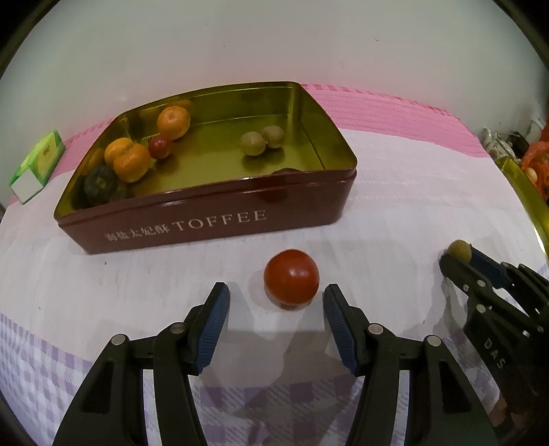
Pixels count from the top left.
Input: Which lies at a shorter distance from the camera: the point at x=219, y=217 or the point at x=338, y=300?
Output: the point at x=338, y=300
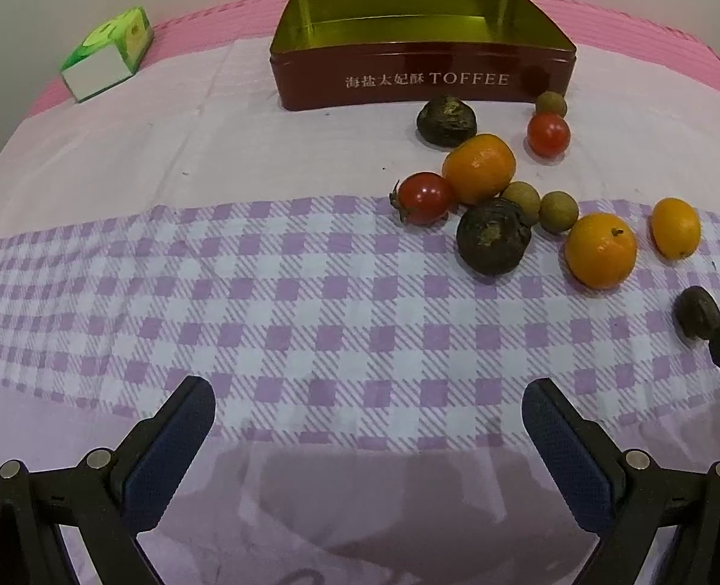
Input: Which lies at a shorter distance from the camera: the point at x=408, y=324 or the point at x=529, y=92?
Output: the point at x=408, y=324
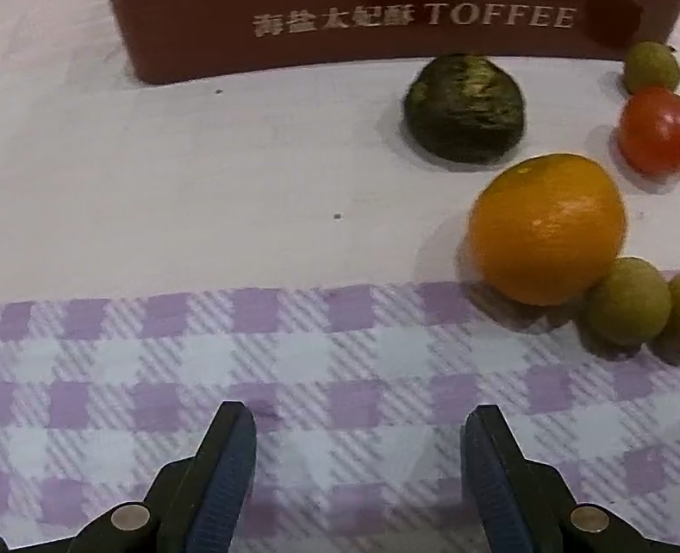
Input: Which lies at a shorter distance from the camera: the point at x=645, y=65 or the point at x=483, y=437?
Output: the point at x=483, y=437
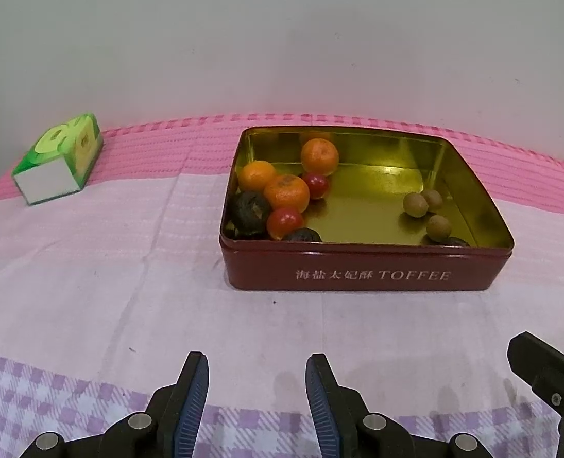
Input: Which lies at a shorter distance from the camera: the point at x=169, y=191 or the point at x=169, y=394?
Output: the point at x=169, y=394
